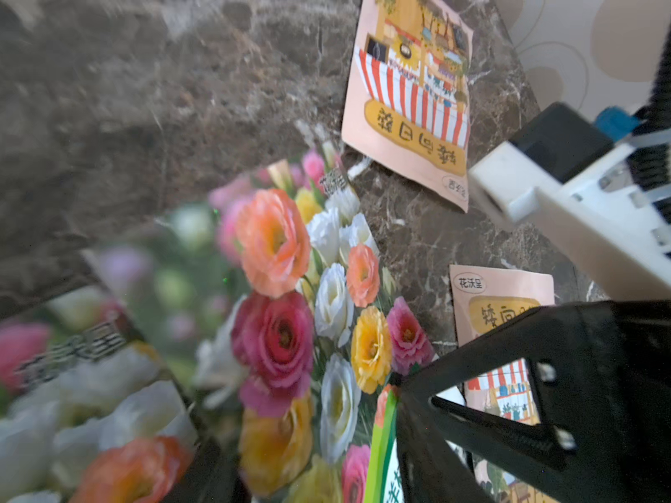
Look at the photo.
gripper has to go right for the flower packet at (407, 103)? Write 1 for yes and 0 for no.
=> 1
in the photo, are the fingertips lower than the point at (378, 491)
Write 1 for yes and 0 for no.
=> 0.
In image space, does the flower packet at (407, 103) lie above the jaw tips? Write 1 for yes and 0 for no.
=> 1.
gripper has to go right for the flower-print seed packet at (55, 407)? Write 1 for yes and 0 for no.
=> 0
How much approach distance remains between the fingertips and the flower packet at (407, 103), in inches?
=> It's 6.2 inches.
